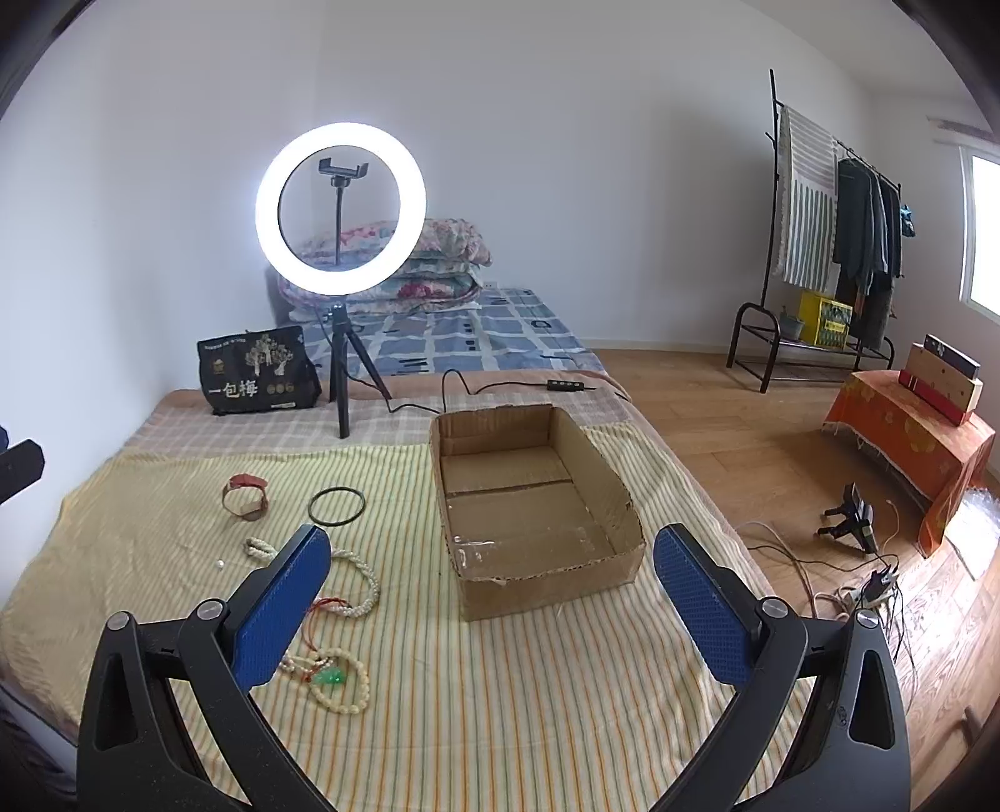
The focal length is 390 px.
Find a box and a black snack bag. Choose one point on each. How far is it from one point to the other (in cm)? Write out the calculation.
Box: pixel (539, 519), depth ~ 39.9 cm
Black snack bag: pixel (265, 370), depth ~ 59.3 cm
Gap across the image ~ 48.8 cm
Depth gap = 59.3 - 39.9 = 19.4 cm
Total distance = sqrt(gap across the image**2 + depth gap**2) = sqrt(48.8**2 + 19.4**2) = 52.5 cm
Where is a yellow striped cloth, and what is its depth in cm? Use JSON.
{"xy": [585, 703], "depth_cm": 22.2}
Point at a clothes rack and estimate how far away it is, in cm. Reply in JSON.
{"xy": [769, 333], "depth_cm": 152.9}
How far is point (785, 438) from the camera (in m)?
1.151
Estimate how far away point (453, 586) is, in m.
0.327
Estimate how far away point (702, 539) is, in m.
0.361
